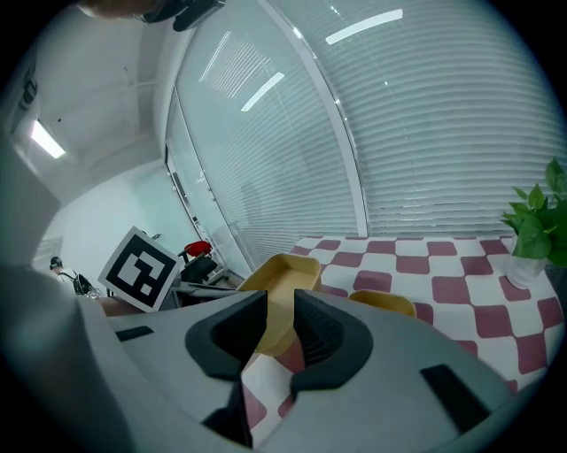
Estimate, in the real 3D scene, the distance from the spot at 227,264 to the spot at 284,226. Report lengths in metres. Roughly 1.57 m
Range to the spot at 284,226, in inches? Roughly 28 in
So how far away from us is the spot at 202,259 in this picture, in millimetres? Roughly 1392 mm
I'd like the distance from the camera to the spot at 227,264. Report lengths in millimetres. Roughly 1877 mm
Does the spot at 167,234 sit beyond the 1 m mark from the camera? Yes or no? Yes
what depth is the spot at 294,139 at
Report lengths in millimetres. Roughly 450 mm
